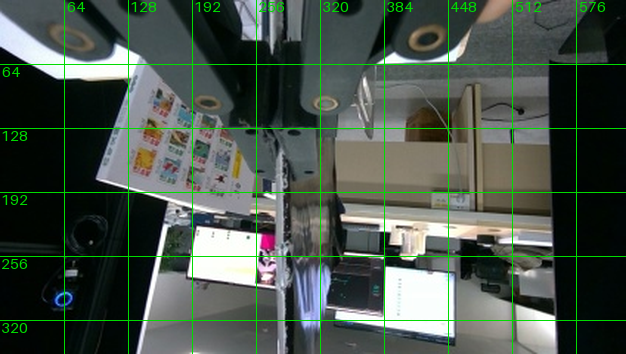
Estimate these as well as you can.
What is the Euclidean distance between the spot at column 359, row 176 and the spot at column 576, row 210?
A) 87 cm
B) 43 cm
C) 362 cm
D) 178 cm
A)
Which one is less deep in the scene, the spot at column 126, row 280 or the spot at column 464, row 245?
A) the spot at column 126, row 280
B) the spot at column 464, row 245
A)
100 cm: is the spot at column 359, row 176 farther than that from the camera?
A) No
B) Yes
B)
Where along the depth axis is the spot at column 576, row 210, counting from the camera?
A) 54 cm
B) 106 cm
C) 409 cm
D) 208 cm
B)
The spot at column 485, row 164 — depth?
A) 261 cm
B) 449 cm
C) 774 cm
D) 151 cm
D)
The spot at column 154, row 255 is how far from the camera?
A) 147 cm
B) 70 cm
A)
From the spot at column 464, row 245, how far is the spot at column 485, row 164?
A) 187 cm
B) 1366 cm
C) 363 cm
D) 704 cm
C)
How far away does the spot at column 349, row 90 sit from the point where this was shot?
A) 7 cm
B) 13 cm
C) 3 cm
A)
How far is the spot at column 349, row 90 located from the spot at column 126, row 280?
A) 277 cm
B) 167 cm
B)
